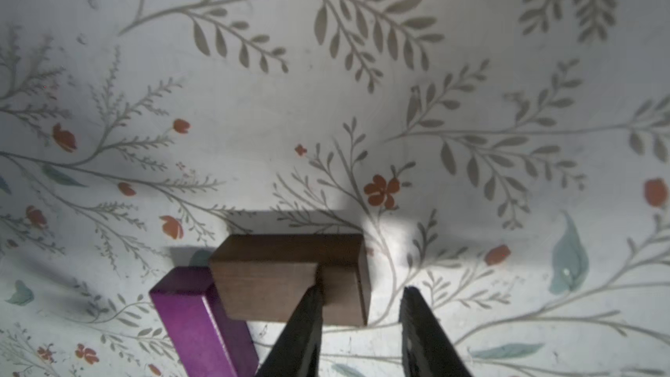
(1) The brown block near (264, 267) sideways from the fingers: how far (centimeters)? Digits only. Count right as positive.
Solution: -3.8
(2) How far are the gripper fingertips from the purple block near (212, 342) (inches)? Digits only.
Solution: 3.0
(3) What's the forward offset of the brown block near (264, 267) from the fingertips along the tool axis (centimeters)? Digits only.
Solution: 0.6
